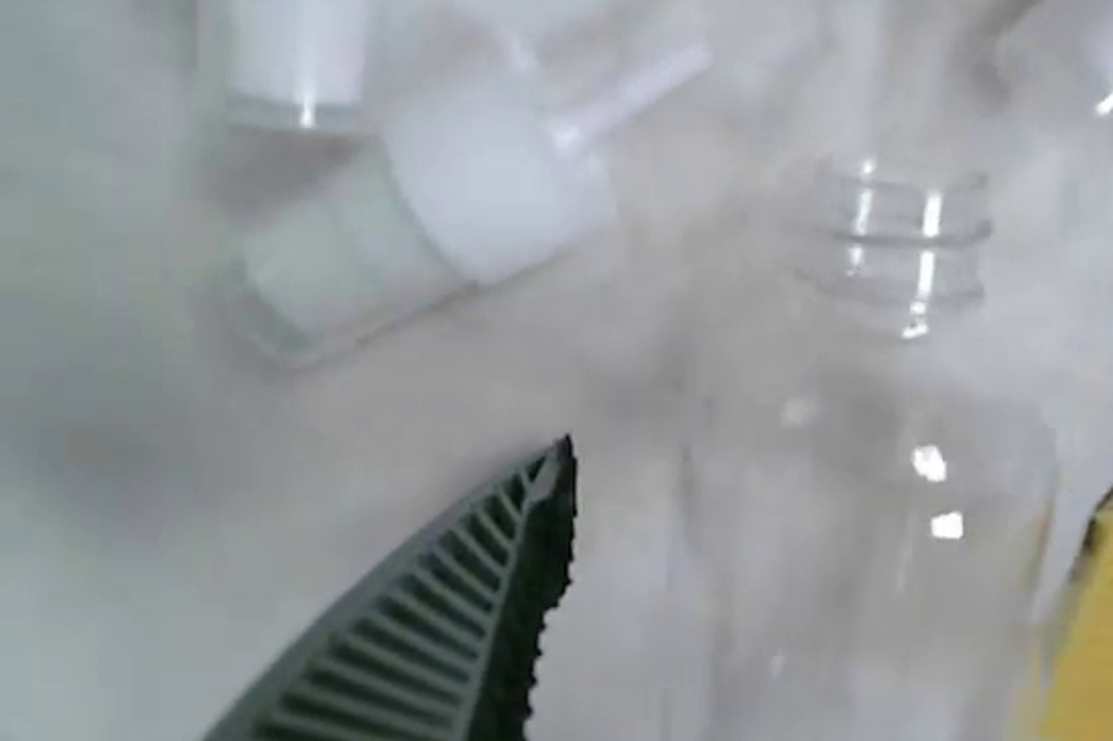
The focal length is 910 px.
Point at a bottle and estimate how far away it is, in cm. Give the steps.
Position in the image: (868, 502)
Opposite edges: (685, 476), (1051, 491)
Apparent size = sqrt((1051 - 685)**2 + (491 - 476)**2) = 366 px
Actual size ~ 5.3 cm
Depth = focal length * actual size / apparent size = 910 * 5.3 / 366 = 13.2 cm
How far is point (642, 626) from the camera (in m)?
0.14
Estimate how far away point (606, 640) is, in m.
0.14
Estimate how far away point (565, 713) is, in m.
0.14
